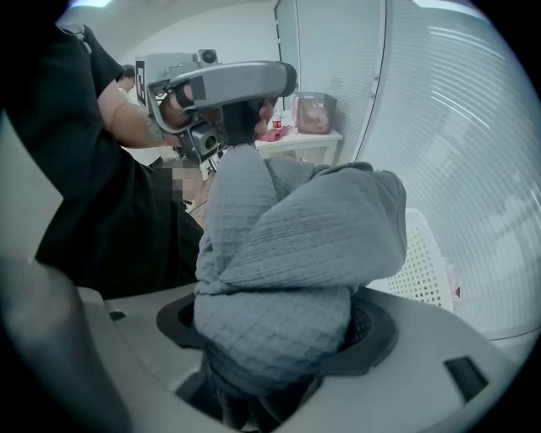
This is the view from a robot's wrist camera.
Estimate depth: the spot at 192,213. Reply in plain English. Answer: The distance between the camera and the spot at 192,213 comes out to 148.0 centimetres.
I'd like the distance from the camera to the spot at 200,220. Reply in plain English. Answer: The photo places the spot at 200,220 at a depth of 141.1 centimetres.
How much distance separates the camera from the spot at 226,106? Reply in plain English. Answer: The scene depth at the spot at 226,106 is 10.4 centimetres.
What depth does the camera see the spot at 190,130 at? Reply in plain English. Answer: As far as I can tell, the spot at 190,130 is 11.6 centimetres from the camera.
